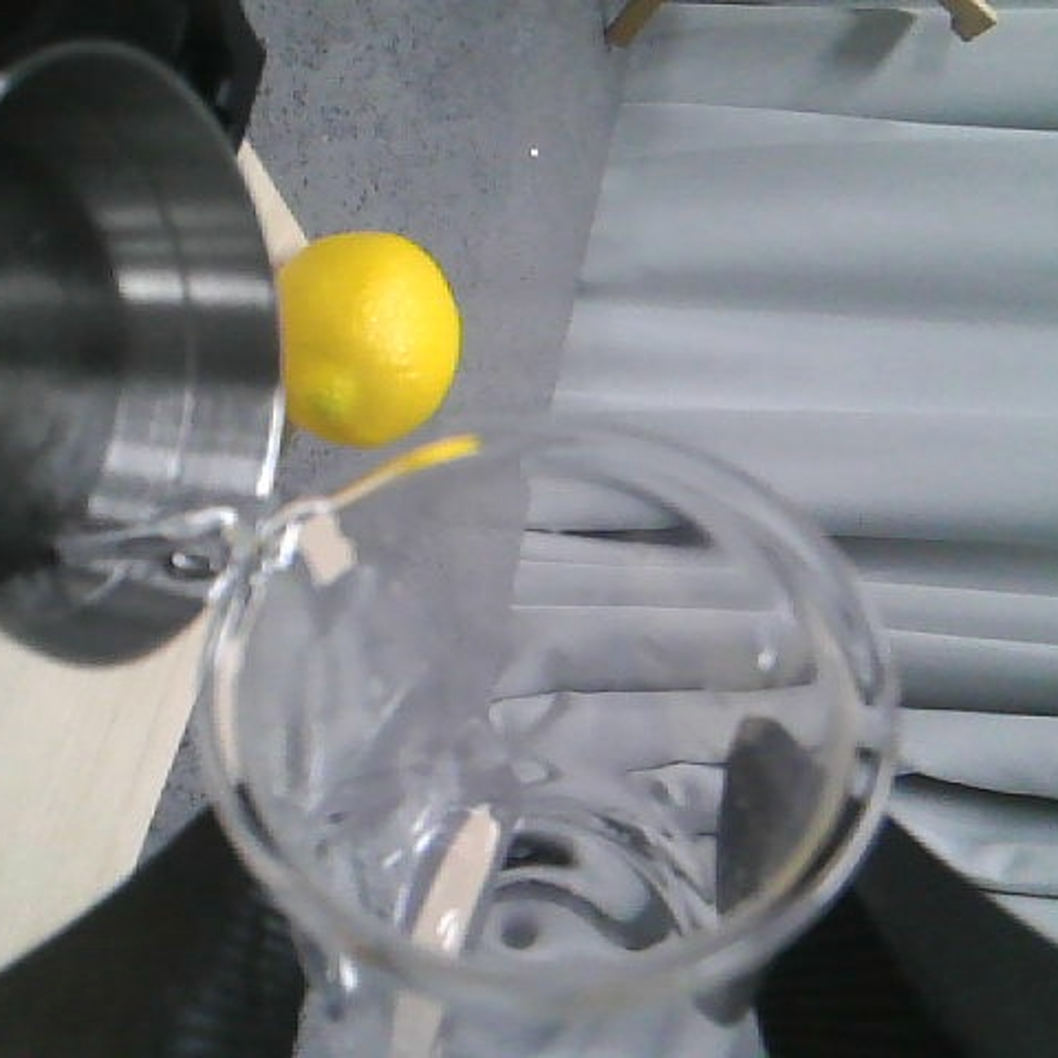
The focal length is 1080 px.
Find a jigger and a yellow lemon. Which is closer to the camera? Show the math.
Jigger: pixel (51, 333), depth ≈ 9.1 cm
Yellow lemon: pixel (366, 338), depth ≈ 32.6 cm
Depths: 9.1 < 32.6
Closer: jigger
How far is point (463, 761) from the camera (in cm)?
12.1
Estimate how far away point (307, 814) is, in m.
0.098
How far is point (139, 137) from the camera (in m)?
0.084
